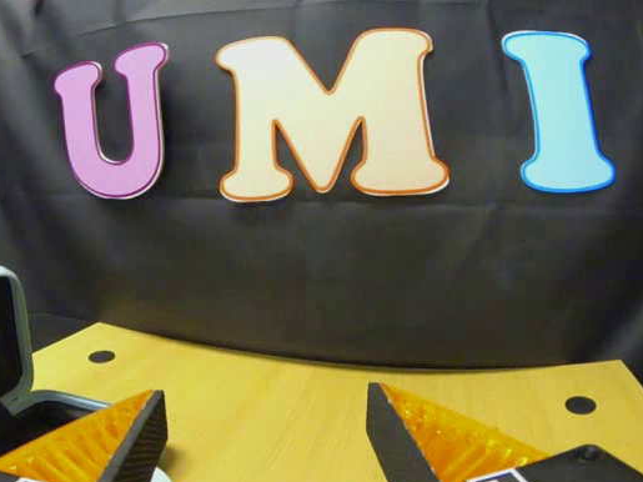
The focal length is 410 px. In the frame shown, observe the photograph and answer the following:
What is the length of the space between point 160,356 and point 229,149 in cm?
44.9

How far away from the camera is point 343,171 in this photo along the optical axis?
626mm

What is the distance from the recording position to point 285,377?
63.8cm

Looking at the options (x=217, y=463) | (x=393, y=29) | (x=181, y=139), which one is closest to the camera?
(x=217, y=463)

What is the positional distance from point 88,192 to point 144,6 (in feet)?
1.47

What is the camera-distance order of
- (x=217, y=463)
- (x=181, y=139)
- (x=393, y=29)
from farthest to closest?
(x=181, y=139)
(x=393, y=29)
(x=217, y=463)

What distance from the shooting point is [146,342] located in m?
0.72

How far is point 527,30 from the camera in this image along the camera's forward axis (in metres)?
0.54

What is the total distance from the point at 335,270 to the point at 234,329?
0.755 feet

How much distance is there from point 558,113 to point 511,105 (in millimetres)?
92

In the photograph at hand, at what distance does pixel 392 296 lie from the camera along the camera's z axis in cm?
65.1

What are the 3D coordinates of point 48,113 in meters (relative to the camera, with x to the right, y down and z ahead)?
(-0.583, -0.311, 0.673)

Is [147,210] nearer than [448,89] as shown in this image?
No

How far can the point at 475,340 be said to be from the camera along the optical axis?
2.109ft

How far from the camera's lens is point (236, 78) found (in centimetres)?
61.4

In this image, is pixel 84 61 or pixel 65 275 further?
pixel 65 275

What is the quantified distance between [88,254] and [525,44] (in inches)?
37.76

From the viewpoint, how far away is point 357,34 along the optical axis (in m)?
0.58

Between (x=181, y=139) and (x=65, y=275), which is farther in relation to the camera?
(x=65, y=275)

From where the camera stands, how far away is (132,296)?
0.74 metres

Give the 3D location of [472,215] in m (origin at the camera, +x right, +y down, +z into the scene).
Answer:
(0.244, -0.043, 0.609)

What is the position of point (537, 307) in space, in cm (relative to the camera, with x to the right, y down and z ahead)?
(37.8, 13.4, 61.5)

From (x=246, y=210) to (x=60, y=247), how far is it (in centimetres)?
45.4
